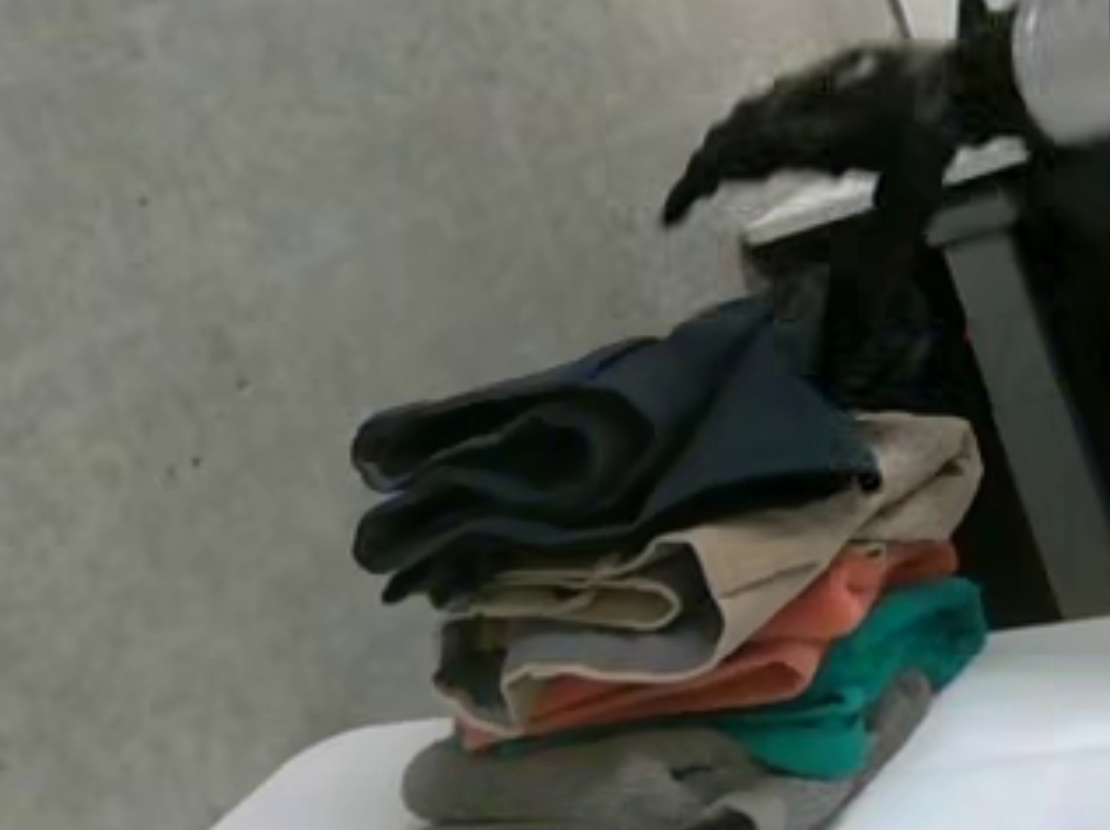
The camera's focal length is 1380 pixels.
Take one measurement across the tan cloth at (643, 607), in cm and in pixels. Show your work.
Actual size ≈ 27.9 cm
Opposite edges: (445, 696), (979, 458)
Size in pixels = sqrt((979 - 445)^2 + (696 - 458)^2) = 585 px
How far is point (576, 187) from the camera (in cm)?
145.6
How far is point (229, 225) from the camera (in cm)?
101.0
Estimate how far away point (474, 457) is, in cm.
59.0
